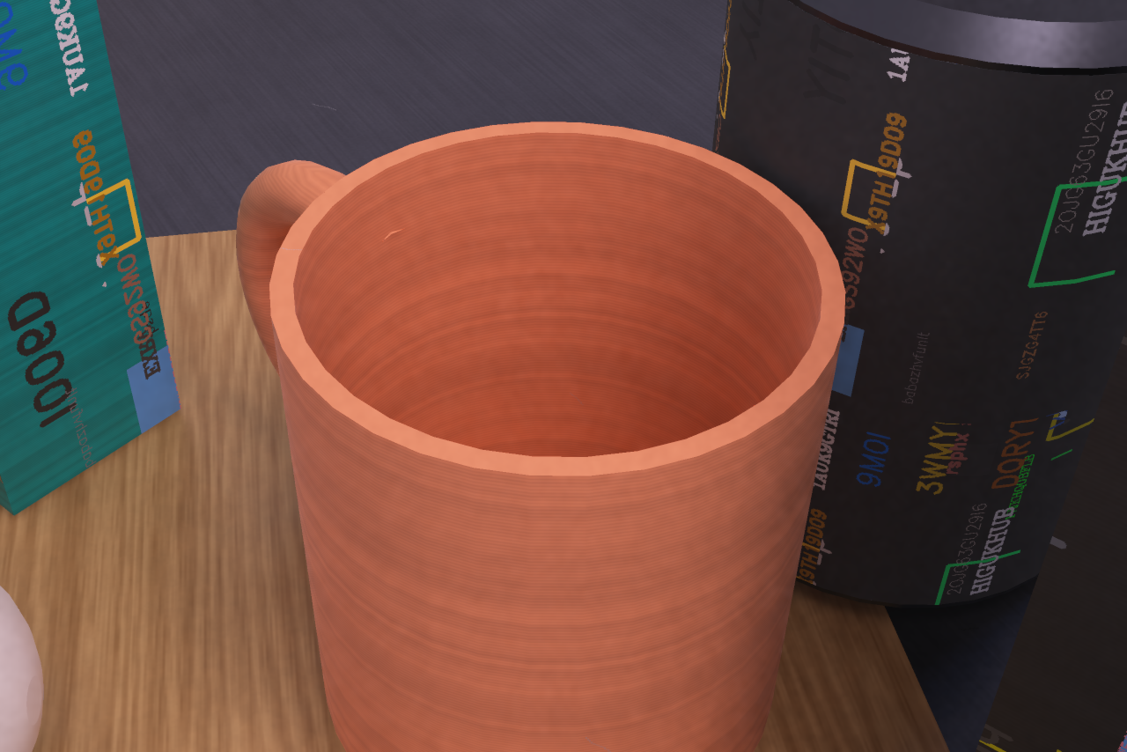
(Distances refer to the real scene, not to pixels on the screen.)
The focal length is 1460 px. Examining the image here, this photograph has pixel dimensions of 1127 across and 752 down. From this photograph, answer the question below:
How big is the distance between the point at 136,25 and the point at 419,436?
27.5 centimetres

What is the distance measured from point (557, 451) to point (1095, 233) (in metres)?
0.100

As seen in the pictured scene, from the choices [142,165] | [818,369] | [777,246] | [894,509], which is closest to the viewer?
[818,369]

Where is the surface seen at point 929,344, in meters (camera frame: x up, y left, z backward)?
(0.004, -0.052, -0.208)

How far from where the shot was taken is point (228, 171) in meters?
0.347

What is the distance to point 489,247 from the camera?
8.90 inches

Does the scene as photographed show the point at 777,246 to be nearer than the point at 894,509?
Yes

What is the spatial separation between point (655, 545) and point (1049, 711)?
0.154ft

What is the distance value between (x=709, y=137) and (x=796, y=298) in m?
0.169

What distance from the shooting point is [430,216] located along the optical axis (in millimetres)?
217

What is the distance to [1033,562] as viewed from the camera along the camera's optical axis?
246 mm

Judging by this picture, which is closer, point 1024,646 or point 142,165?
point 1024,646

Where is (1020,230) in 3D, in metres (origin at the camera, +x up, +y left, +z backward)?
(0.019, -0.061, -0.194)

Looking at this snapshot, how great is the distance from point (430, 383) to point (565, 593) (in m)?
0.072

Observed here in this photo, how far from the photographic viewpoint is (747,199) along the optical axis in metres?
0.206

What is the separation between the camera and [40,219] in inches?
9.31

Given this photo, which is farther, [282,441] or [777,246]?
[282,441]

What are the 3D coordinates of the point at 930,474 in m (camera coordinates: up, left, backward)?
(-0.015, -0.056, -0.224)

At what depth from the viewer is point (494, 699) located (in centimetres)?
19.0

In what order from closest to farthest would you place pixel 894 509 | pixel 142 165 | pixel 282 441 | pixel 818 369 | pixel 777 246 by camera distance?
pixel 818 369 < pixel 777 246 < pixel 894 509 < pixel 282 441 < pixel 142 165

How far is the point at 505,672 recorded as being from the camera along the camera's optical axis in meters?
0.185

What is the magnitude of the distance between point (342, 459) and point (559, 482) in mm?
29

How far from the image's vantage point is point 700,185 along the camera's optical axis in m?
0.212
